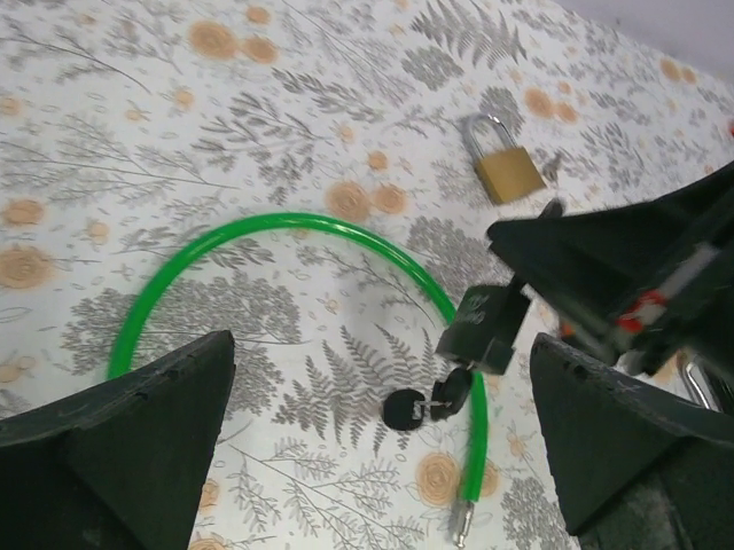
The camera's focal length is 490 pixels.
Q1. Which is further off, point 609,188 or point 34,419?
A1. point 609,188

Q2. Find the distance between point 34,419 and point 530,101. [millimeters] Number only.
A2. 581

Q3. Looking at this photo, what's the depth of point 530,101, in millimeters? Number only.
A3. 561

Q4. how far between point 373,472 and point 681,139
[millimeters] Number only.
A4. 612

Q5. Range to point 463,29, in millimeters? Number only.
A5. 556

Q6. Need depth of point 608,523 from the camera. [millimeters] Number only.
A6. 94

